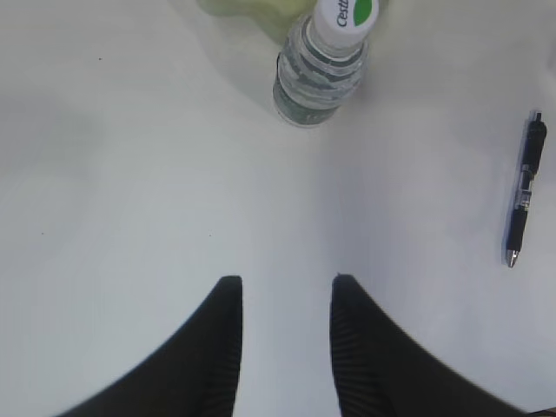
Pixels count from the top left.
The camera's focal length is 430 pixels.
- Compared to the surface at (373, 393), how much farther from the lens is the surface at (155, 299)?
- The surface at (155, 299) is 30.8 centimeters farther back.
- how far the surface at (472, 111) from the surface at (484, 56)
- The distance is about 5.4 centimeters.
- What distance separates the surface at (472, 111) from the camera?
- The depth is 40.8 centimeters.
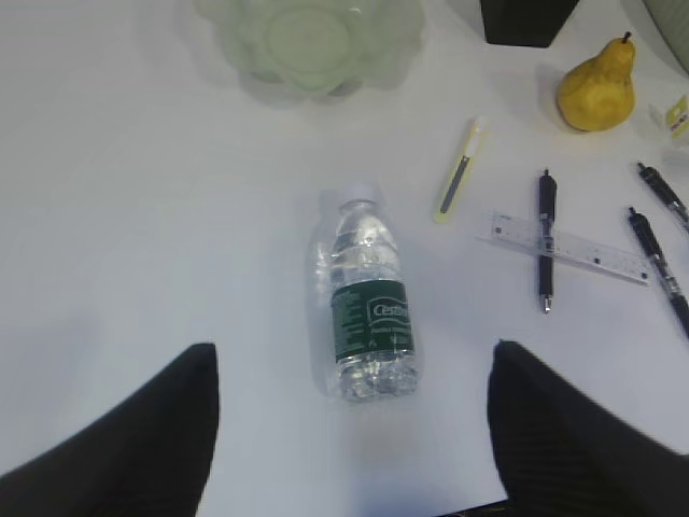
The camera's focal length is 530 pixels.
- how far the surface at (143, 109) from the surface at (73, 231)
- The distance is about 13.4 centimeters.
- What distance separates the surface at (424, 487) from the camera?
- The depth is 40.8 centimeters.
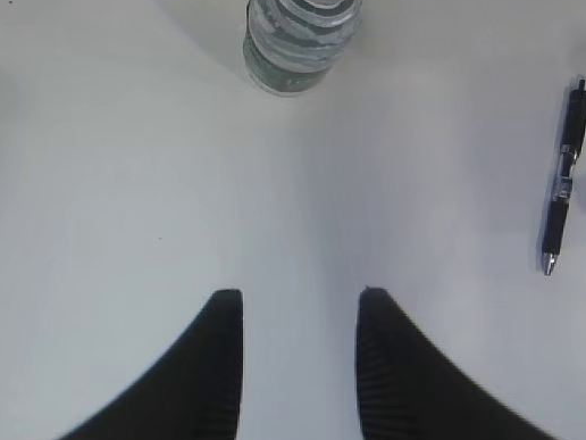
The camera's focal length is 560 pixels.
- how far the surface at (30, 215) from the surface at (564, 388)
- The distance is about 39.6 centimeters.
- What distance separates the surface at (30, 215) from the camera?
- The depth is 37.3 centimeters.
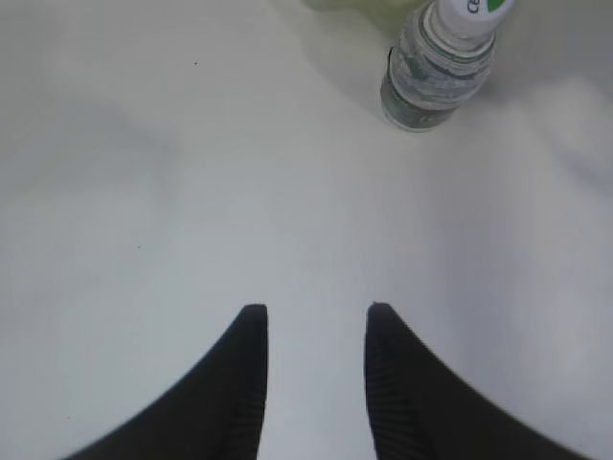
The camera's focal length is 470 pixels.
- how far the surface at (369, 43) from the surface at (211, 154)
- The distance is about 16.1 centimeters.
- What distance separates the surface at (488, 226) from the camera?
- The depth is 38.0 centimeters.
